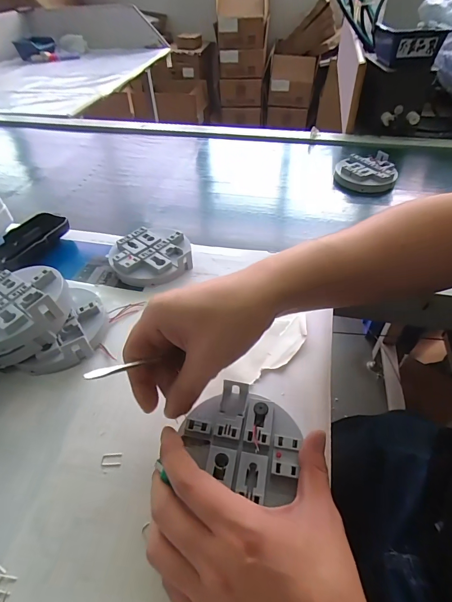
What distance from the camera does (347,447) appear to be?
0.416 meters

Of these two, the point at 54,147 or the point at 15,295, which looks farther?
the point at 54,147

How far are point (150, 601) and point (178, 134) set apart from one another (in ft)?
2.619

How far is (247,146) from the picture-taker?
77.8cm

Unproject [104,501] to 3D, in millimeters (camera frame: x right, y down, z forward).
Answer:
(-92, 151, 265)

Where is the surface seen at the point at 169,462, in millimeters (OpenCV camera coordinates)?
(-36, 104, 227)

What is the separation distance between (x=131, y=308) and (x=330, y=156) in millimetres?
592

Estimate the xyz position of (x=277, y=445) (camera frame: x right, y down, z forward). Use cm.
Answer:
(4.0, 11.2, 27.1)

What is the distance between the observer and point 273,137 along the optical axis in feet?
2.486

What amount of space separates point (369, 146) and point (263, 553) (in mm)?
771

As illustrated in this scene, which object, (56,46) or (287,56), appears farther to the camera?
(287,56)

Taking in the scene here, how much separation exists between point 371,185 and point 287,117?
7.030 ft

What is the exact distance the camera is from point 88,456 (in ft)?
0.945

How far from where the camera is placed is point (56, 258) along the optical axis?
0.494 meters

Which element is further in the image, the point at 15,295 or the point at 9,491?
the point at 15,295

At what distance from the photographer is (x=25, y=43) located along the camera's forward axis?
1301 millimetres

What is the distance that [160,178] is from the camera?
64.6 centimetres

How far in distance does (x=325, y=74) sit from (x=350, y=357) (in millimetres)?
1904

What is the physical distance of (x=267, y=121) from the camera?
95.84 inches

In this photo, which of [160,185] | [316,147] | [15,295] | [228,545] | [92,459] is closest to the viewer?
[228,545]

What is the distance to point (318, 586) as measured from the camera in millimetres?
184

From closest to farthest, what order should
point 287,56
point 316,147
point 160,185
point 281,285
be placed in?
point 281,285 → point 160,185 → point 316,147 → point 287,56

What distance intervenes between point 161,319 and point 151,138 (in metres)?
0.661
